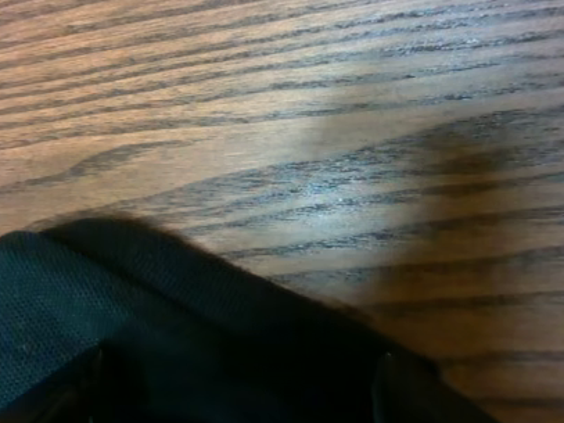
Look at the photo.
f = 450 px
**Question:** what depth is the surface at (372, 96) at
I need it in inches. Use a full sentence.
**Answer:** Measured from the camera, the surface at (372, 96) is 3.9 inches away.

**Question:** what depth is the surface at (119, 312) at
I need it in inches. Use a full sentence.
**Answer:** Measured from the camera, the surface at (119, 312) is 3.9 inches away.

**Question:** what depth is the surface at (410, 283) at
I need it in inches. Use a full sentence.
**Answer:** Measured from the camera, the surface at (410, 283) is 4.0 inches away.

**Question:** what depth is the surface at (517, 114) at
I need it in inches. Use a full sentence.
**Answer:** Measured from the camera, the surface at (517, 114) is 3.6 inches away.

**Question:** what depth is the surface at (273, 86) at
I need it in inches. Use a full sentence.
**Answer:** Measured from the camera, the surface at (273, 86) is 4.0 inches away.

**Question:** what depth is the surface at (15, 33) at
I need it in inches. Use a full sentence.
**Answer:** Measured from the camera, the surface at (15, 33) is 4.6 inches away.

